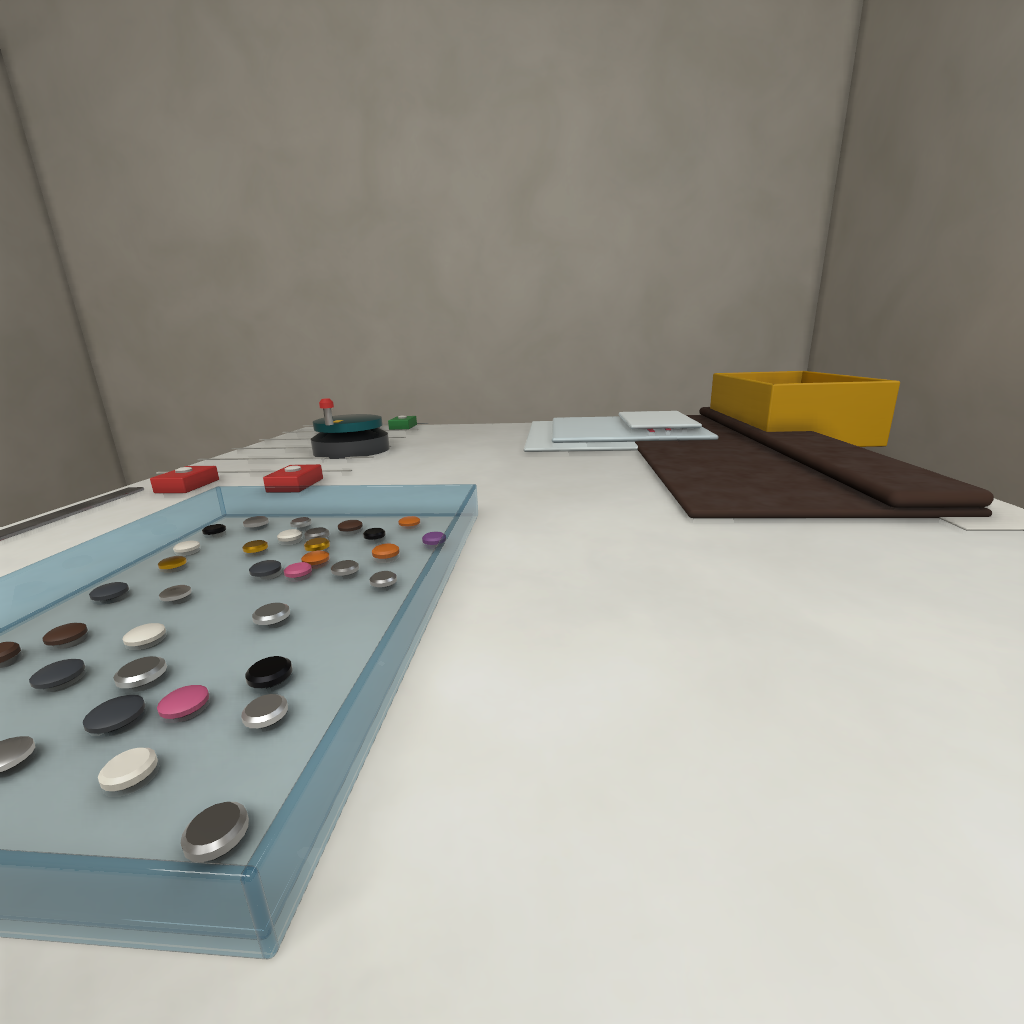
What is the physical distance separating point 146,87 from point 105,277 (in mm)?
757

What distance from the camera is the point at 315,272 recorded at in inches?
81.88

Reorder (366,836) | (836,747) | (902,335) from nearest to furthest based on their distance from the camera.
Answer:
(366,836) → (836,747) → (902,335)

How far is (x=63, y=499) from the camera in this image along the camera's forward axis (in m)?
2.157

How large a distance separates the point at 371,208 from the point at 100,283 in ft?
4.174

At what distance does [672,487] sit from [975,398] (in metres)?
1.054

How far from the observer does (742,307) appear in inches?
78.16

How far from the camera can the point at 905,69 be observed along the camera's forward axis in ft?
4.792

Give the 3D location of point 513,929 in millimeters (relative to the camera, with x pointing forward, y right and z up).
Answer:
(195, 1, -165)

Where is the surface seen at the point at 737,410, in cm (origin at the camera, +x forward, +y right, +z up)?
(117.7, 53.6, 24.1)

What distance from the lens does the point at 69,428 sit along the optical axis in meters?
2.184

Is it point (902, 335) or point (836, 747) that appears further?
point (902, 335)

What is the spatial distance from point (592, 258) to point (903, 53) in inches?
41.01

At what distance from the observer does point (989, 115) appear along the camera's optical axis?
117.8 cm

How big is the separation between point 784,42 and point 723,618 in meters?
2.285

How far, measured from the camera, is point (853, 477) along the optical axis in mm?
688

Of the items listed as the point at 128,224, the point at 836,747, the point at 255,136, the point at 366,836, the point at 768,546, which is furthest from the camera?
the point at 128,224

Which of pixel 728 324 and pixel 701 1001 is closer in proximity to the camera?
pixel 701 1001

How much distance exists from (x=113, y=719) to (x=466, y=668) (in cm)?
21.7

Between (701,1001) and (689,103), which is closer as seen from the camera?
(701,1001)

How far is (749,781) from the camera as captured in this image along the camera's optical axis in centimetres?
25.7

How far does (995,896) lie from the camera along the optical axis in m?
0.201

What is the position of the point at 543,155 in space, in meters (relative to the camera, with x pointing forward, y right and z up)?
(1.878, 0.120, 1.353)
